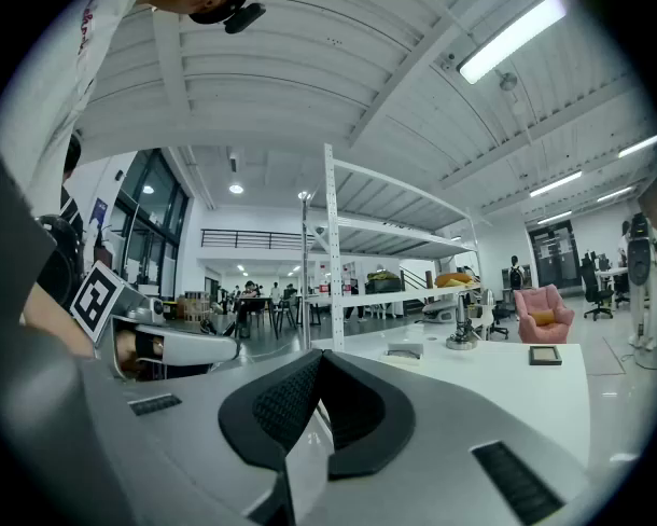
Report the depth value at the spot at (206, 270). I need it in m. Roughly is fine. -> 5.87 meters
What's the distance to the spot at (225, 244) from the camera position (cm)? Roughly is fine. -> 582 centimeters
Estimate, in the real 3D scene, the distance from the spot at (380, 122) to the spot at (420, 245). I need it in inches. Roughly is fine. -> 59 inches
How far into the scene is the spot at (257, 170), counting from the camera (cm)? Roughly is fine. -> 454 centimeters
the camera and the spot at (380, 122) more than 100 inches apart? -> No
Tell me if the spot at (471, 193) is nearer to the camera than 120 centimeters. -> No
